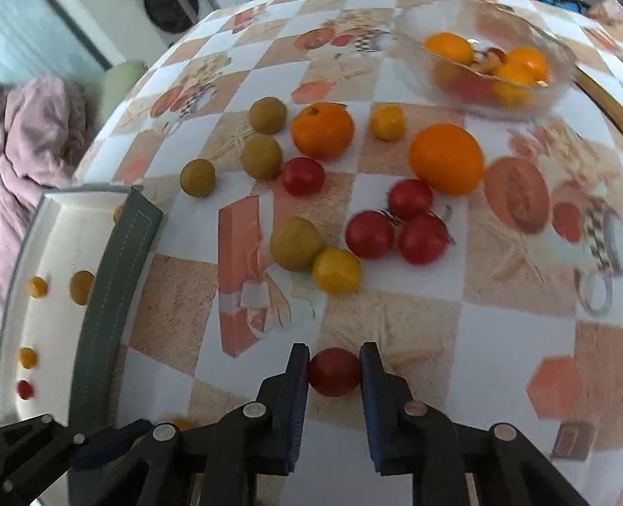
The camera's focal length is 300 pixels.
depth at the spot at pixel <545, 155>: 137 mm
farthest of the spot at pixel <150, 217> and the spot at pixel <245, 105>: the spot at pixel <245, 105>
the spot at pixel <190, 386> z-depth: 146 mm
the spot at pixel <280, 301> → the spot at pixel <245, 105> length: 174 mm
